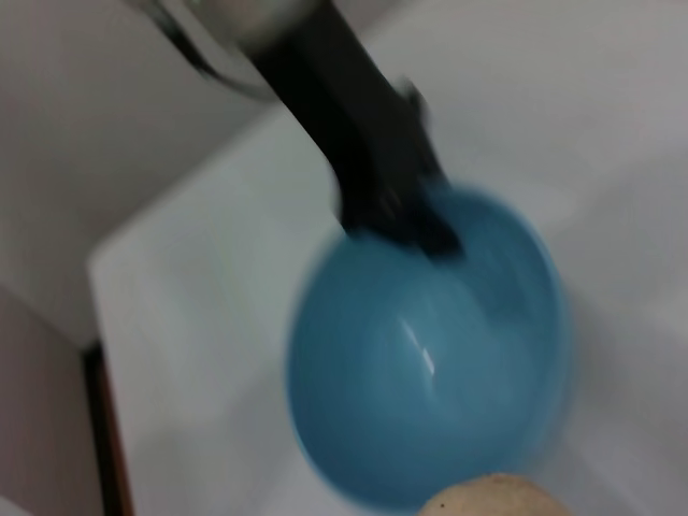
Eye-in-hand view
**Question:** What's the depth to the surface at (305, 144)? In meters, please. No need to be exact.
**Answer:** Estimated at 0.69 meters.

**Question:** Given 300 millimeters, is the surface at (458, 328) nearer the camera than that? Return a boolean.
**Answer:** False

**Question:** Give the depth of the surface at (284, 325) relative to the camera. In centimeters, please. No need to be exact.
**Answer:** Depth: 53 centimeters.

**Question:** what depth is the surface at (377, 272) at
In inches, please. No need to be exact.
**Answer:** Somewhere near 16 inches.

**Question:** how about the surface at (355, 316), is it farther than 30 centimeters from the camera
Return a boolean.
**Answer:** True

